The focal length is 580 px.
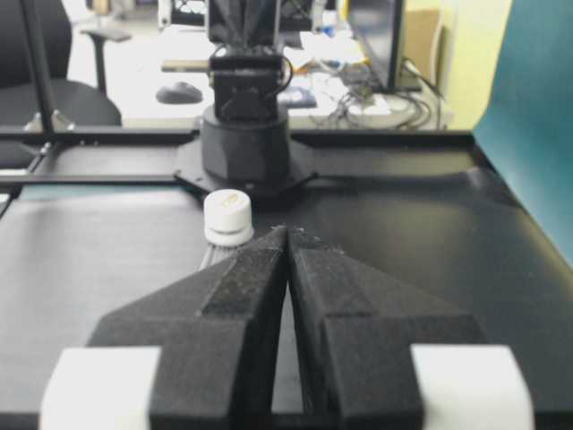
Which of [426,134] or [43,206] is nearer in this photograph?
[43,206]

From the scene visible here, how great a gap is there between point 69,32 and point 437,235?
1.35 metres

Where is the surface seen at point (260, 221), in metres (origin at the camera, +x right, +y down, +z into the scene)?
(-0.028, -0.002, 0.732)

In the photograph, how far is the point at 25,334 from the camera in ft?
1.78

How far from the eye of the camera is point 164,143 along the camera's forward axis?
90.7cm

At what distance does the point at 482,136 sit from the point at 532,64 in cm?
17.8

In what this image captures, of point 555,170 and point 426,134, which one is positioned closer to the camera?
point 555,170

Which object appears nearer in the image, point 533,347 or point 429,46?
point 533,347

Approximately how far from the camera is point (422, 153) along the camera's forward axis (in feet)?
3.07

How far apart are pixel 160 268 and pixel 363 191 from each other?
0.32m

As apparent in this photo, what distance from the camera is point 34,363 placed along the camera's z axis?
0.51m

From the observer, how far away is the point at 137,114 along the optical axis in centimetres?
98.8

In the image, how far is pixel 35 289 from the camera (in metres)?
0.60

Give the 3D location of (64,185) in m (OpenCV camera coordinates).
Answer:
(-0.301, -0.052, 0.800)

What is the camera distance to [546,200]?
0.71 m

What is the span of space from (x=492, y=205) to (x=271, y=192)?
307 mm

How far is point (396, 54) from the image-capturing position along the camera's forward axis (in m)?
1.08

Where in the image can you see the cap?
(226, 216)
